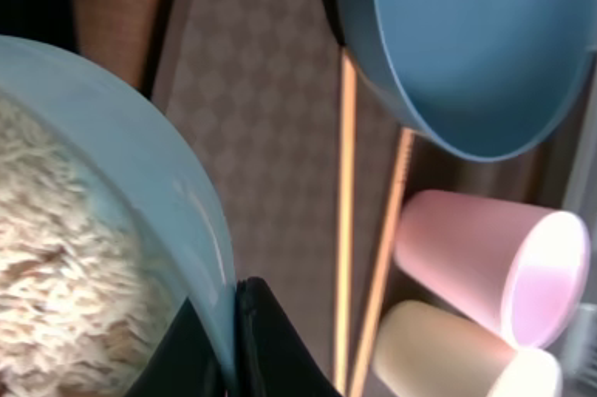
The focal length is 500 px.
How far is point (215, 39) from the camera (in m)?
0.23
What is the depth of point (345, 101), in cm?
28.1
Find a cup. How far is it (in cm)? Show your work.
Location: (494, 252)
Opposite edges: (479, 323), (501, 201)
Size in pixels = √((501 − 479)² + (323 − 201)²) = 124 px
Actual size ≈ 6.6 cm
Depth = focal length × actual size / size in pixels = 500 × 6.6 / 124 = 26.6 cm
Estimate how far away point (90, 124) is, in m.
0.08
